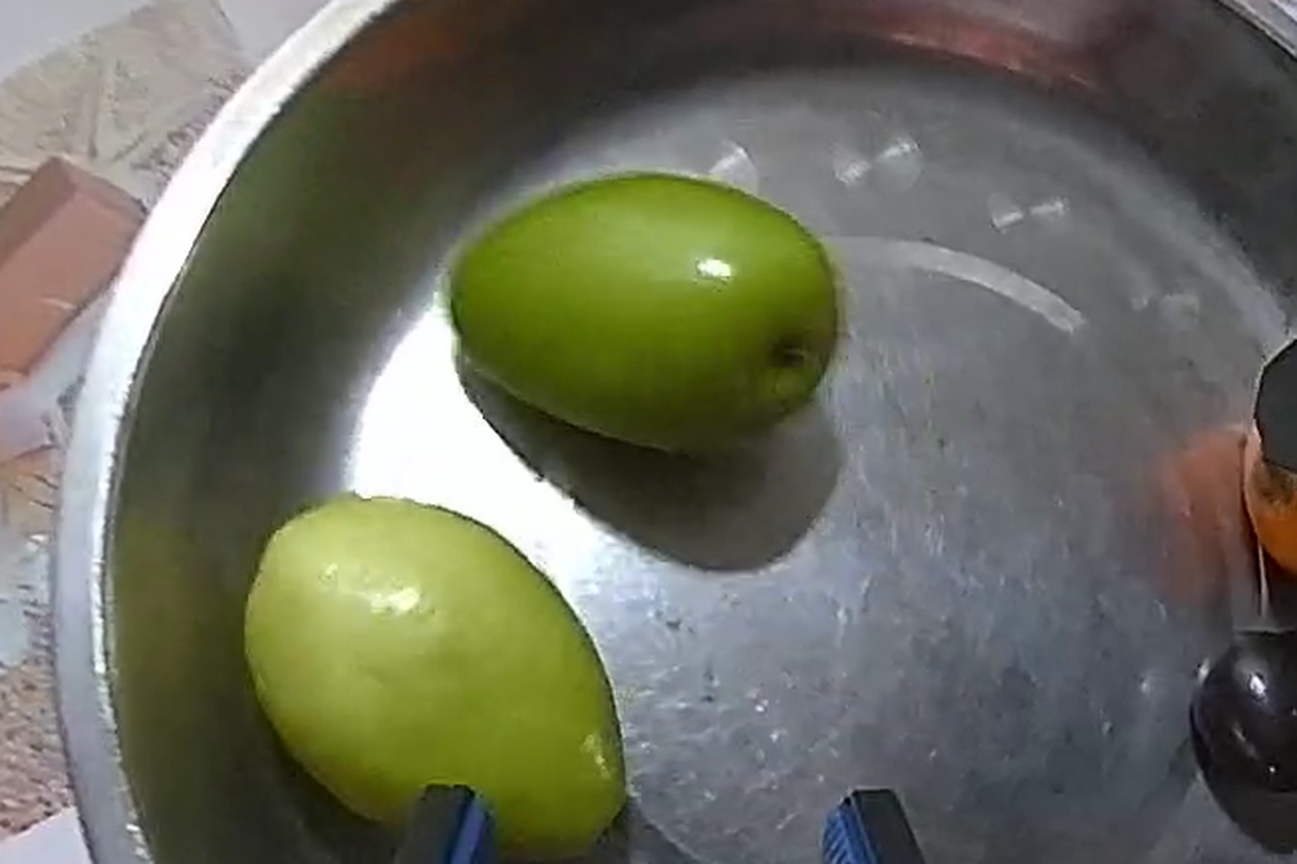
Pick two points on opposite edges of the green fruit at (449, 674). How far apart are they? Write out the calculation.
Real size ≈ 4.6 cm
Edges: (242, 628), (615, 711)
Size in the image = sqrt((615 - 242)^2 + (711 - 628)^2) = 382 px
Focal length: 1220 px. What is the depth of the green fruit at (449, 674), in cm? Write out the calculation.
Depth = focal length * real size / size in the image = 1220 * 4.6 / 382 = 14.7 cm
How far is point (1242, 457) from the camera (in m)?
0.192
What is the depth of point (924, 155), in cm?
20.1
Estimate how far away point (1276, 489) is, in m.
0.175
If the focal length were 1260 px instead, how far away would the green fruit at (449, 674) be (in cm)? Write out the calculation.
Depth = focal length * real size / size in the image = 1260 * 4.6 / 382 = 15.2 cm
